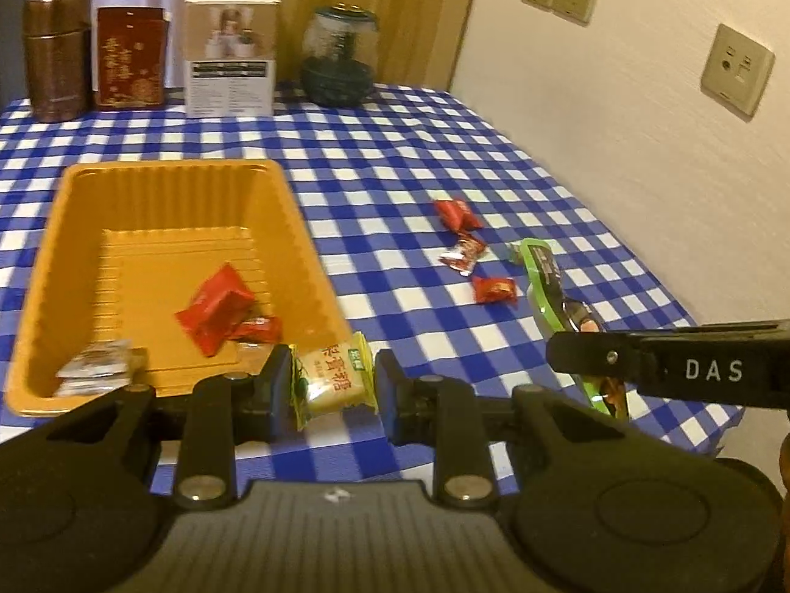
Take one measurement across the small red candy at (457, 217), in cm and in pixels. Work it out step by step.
True size ~ 4.2 cm
Edge pixels: (445, 200), (467, 230)
Size in the image = sqrt((467 - 445)**2 + (230 - 200)**2) = 37 px
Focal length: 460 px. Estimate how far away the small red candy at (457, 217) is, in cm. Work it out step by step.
Distance = focal length * true size / size in the image = 460 * 4.2 / 37 = 52.2 cm
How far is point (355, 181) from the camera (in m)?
0.555
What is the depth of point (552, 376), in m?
0.349
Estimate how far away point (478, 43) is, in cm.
78.7
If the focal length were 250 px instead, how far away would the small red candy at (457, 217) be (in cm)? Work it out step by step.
Distance = focal length * true size / size in the image = 250 * 4.2 / 37 = 28.4 cm
